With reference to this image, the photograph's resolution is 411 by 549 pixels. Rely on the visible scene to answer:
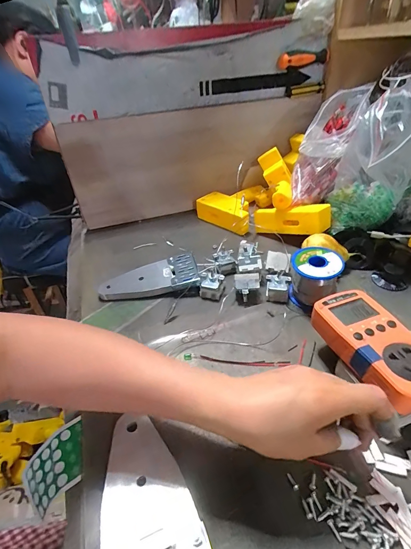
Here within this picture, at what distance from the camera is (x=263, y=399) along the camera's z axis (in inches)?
8.66

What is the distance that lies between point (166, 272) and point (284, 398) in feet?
0.995

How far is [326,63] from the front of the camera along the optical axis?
22.82 inches

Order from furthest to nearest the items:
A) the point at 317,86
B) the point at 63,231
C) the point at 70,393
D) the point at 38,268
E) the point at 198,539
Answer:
the point at 38,268
the point at 63,231
the point at 317,86
the point at 70,393
the point at 198,539

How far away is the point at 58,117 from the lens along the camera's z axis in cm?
54.7

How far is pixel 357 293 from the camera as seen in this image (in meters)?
0.339

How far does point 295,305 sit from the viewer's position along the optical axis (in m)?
0.422

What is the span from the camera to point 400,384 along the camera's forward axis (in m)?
0.250

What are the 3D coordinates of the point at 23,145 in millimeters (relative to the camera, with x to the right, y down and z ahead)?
(-505, -356, 822)

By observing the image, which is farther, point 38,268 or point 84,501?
point 38,268

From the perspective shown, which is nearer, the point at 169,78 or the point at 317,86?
the point at 169,78

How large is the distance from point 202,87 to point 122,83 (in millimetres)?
147

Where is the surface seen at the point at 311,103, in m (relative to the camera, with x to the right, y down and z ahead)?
(0.218, -0.352, 0.612)

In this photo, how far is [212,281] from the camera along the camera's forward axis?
1.468 ft

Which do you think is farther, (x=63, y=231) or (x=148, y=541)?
(x=63, y=231)

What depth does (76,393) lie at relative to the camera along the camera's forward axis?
0.244 m

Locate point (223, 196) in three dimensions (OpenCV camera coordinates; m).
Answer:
(0.039, -0.165, 0.632)

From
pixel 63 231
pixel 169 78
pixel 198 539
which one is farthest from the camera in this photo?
pixel 63 231

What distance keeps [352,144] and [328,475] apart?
42.4 centimetres

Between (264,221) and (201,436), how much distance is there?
38.8 cm

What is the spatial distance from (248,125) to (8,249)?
849 millimetres

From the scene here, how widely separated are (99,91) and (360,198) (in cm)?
50.4

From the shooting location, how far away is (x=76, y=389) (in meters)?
0.241
